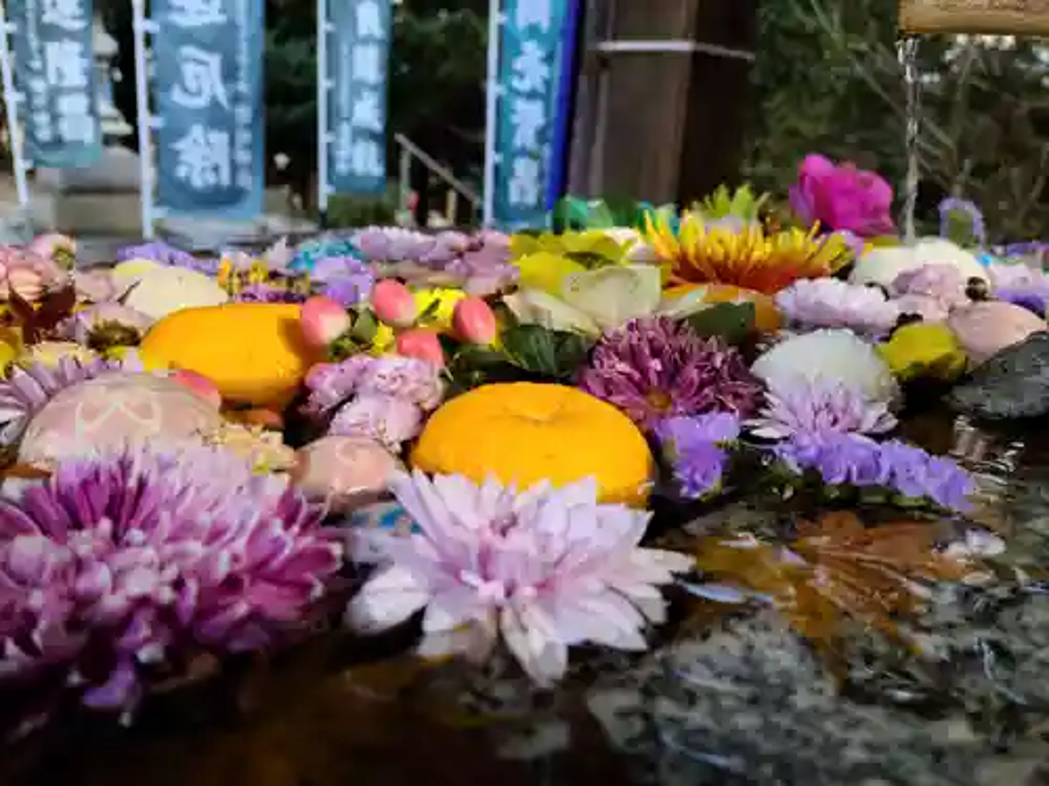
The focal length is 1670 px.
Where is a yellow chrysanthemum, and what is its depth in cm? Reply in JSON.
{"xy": [743, 254], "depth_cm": 62.6}
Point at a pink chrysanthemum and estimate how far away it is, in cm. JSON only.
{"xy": [517, 573], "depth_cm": 39.0}
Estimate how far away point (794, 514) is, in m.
0.46
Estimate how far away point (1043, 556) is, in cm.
44.6
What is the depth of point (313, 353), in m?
0.51
